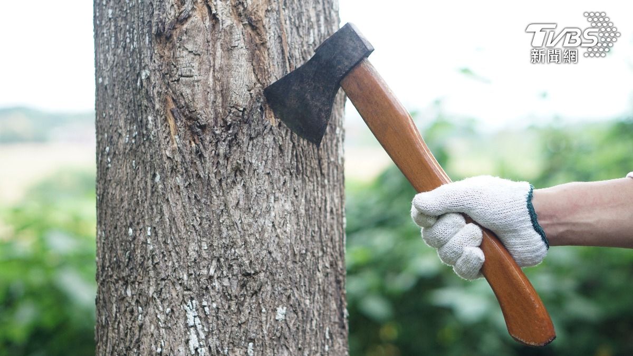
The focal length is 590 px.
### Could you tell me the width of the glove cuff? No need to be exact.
7 centimeters.

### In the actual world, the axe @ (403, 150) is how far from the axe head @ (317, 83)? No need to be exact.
11 centimeters.

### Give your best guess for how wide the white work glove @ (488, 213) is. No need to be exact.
11 centimeters.

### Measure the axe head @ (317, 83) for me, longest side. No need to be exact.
12 centimeters.

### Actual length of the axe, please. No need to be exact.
38 centimeters.

